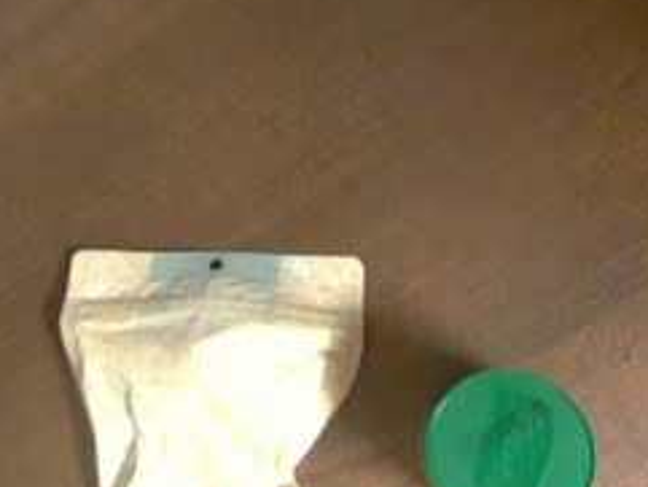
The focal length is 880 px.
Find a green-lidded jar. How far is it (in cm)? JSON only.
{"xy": [509, 450], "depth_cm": 34.7}
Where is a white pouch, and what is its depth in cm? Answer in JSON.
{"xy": [219, 482], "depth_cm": 40.5}
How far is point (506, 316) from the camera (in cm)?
44.2
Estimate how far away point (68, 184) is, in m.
0.51
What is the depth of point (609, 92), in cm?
46.4
